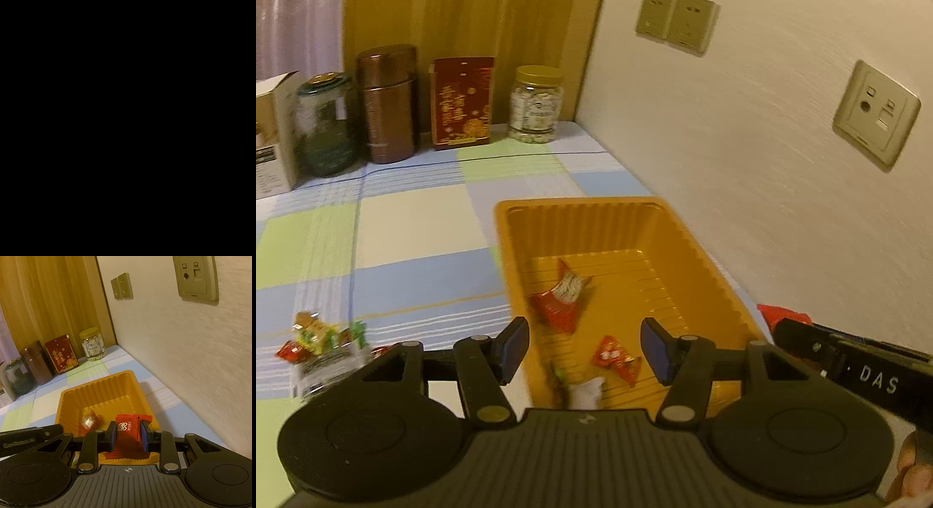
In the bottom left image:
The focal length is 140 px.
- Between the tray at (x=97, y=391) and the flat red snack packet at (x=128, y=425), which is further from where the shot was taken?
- It's the tray.
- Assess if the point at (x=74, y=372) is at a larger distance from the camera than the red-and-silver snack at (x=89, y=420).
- Yep.
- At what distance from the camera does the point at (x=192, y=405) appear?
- It's about 31.6 centimeters away.
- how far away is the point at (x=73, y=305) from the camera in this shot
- Roughly 58.1 centimeters.
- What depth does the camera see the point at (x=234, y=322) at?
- I'd estimate 14.1 centimeters.
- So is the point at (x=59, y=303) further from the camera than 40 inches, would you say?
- Nope.
